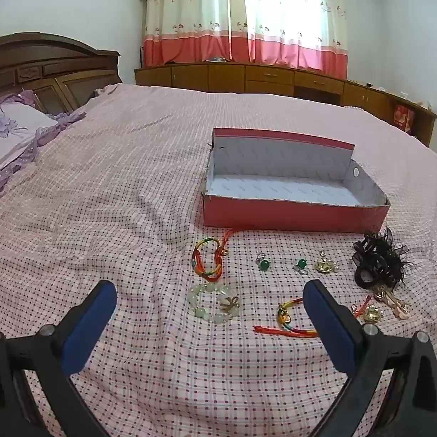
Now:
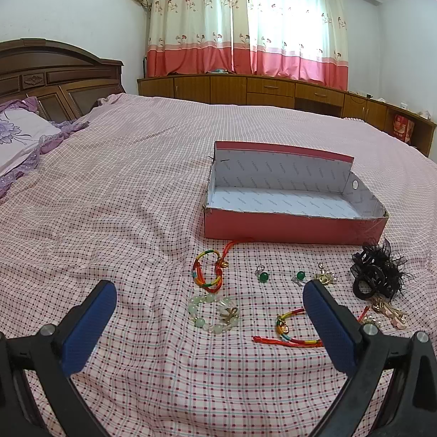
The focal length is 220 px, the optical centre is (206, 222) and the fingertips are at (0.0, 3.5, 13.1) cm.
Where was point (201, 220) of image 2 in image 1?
[200, 207]
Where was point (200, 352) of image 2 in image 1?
[200, 343]
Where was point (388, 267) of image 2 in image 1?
[390, 256]
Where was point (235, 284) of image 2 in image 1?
[235, 272]
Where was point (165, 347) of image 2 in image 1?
[165, 338]
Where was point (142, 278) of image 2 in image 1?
[141, 268]
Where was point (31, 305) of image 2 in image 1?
[30, 299]
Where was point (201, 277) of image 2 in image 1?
[200, 266]
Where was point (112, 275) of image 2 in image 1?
[111, 266]
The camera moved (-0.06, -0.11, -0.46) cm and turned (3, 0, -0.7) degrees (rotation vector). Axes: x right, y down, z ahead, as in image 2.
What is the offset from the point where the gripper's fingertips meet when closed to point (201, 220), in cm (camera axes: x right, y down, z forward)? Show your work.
Same point in image 1: (200, 207)
Lens distortion: small
Without the rotation = (200, 207) rotated by (-3, 0, 0.7) degrees = (200, 218)
Parallax in y = 218 - 220 = -2 px, too small to triangulate
Depth by eye ~ 31.5 cm
Right of the camera = (x - centre x) * depth / focal length = (201 - 206) * 31.5 / 220 = -0.7 cm
Down from the camera = (y - centre y) * depth / focal length = (220 - 222) * 31.5 / 220 = -0.3 cm
Offset = (right, down, depth) - fingertips = (-0.7, -0.3, 31.5) - (0.0, 3.5, 13.1) = (-0.7, -3.8, 18.4) cm
Between the fingers? no
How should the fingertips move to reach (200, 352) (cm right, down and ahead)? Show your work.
Same point in image 1: (200, 343)
Lens distortion: too large to triangulate
Depth by eye ~ 15.2 cm
Right of the camera ~ -0.5 cm
Down from the camera ~ 10.3 cm
Offset = (right, down, depth) - fingertips = (-0.5, 10.3, 15.2) - (0.0, 3.5, 13.1) = (-0.5, 6.8, 2.1) cm
Between the fingers? no
